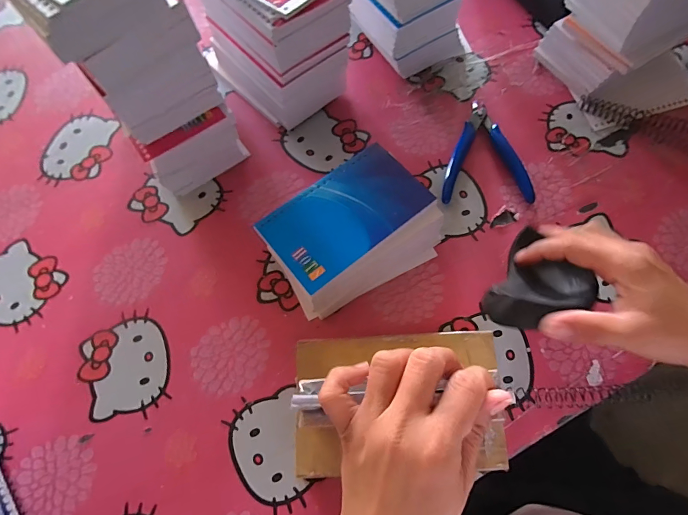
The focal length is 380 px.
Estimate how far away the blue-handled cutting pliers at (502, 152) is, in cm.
37.9
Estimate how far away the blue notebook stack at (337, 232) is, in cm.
32.9
